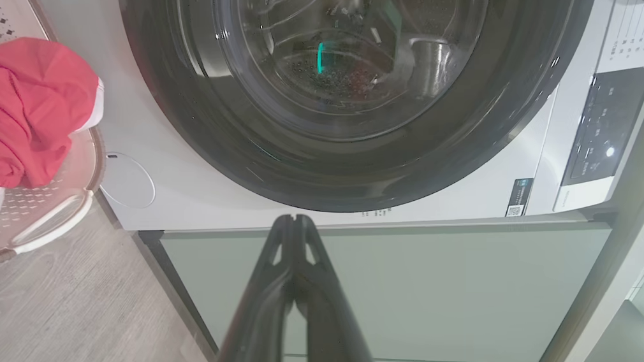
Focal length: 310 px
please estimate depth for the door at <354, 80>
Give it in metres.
around 0.446 metres

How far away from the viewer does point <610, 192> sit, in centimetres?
around 48.8 centimetres

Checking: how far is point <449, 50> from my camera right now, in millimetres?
around 394 millimetres

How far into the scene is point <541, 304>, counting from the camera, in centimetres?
around 61.1 centimetres

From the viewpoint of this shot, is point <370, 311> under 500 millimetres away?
no

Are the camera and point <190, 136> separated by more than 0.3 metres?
yes

